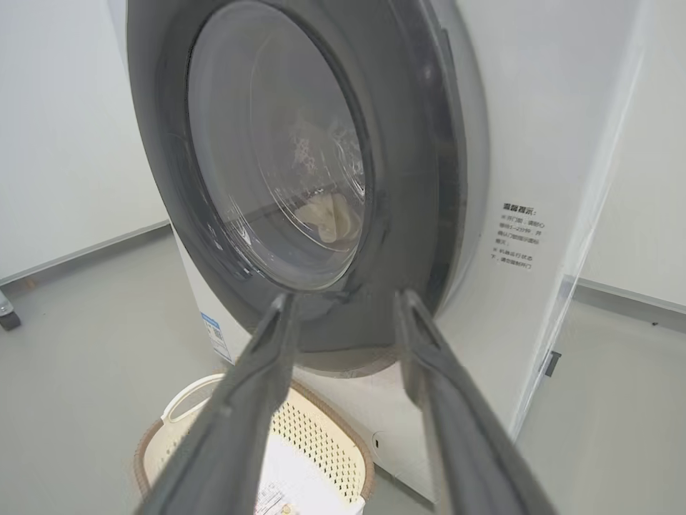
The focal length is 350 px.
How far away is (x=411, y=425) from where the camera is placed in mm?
424

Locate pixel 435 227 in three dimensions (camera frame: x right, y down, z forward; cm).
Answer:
(6.5, -2.1, 24.7)

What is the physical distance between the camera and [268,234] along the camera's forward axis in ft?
1.692

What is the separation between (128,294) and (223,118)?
789 mm

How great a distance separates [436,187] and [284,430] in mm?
493

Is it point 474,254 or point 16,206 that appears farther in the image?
point 16,206

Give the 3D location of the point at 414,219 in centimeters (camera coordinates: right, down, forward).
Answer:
(5.2, -2.7, 25.8)

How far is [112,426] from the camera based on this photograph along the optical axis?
25.30 inches

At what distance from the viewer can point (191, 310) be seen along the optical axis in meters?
0.954

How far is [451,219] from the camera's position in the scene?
0.237 m

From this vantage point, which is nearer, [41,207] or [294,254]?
[294,254]

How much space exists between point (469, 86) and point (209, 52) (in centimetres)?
29.7

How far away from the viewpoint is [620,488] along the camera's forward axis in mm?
523

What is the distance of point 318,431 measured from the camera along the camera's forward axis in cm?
50.6

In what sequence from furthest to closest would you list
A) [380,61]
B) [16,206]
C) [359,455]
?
[16,206]
[359,455]
[380,61]

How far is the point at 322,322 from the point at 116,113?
1.224m

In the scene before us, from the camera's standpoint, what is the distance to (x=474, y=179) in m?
0.253

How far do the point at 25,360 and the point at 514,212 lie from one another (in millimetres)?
1039

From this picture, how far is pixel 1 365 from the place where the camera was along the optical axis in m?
0.782

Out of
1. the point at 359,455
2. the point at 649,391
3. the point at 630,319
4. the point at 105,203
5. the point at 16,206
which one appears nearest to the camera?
the point at 359,455

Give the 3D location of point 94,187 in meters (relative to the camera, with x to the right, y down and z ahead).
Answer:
(-0.848, -0.238, 1.206)

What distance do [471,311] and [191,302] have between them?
0.861 m

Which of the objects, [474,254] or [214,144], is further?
[214,144]
